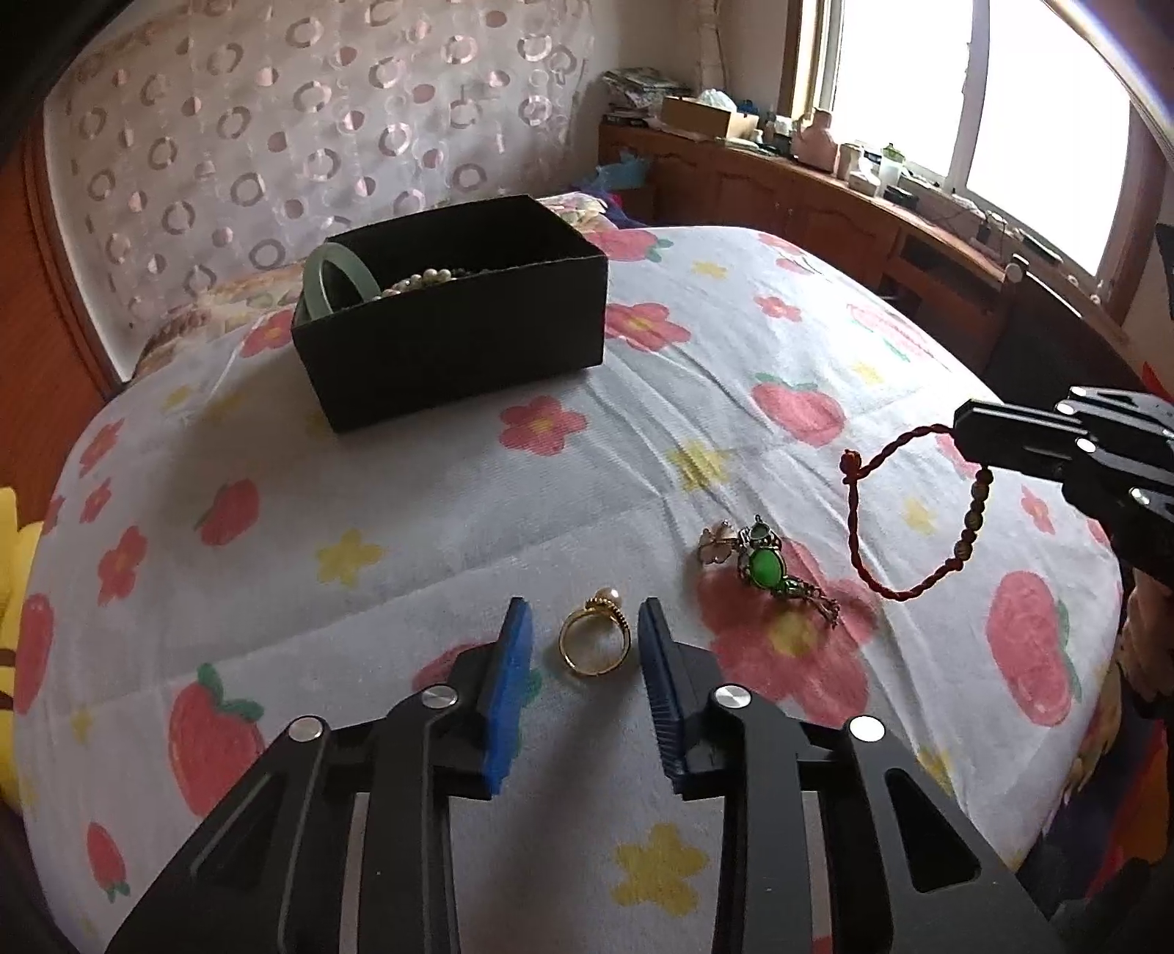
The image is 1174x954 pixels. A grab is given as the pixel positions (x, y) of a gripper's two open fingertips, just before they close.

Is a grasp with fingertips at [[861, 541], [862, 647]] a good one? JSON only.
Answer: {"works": false, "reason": "misses"}

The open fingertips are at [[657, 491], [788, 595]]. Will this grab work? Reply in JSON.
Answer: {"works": false, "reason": "slips"}

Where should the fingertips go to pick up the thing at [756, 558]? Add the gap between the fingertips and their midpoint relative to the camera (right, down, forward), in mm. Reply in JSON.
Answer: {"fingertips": [[751, 619], [765, 511]], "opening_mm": 44, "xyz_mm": [58, 20, 142]}

